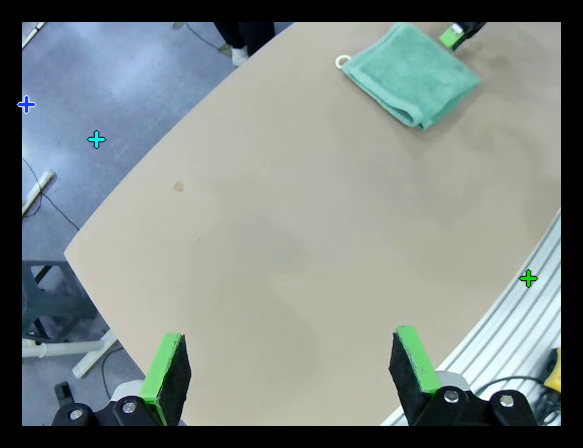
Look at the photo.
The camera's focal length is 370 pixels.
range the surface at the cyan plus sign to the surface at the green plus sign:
79 in
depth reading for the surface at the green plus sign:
24 in
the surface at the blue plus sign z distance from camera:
78 in
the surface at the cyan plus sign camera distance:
69 in
